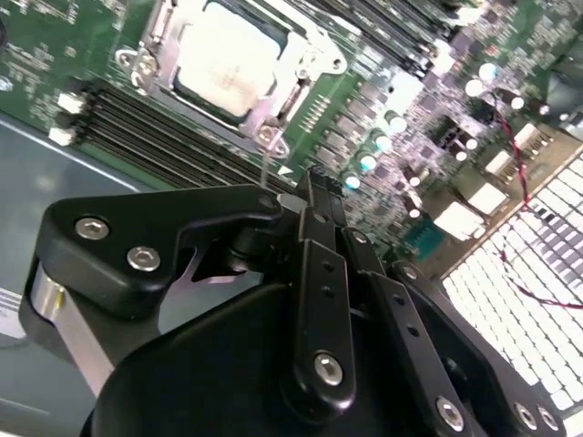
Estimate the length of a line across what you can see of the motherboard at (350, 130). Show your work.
Actual size ≈ 27.4 cm
Edge pixels: (41, 130), (540, 130)
Size in the image = 540 − 41 = 499 px
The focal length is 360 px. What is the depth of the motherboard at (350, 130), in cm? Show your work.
Depth = focal length × actual size / size in the image = 360 × 27.4 / 499 = 19.8 cm
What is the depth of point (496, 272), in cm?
18.1
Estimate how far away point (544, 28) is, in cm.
17.6
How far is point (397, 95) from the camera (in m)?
0.19
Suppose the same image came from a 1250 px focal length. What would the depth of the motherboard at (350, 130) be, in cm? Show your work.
Depth = focal length × actual size / size in the image = 1250 × 27.4 / 499 = 68.6 cm
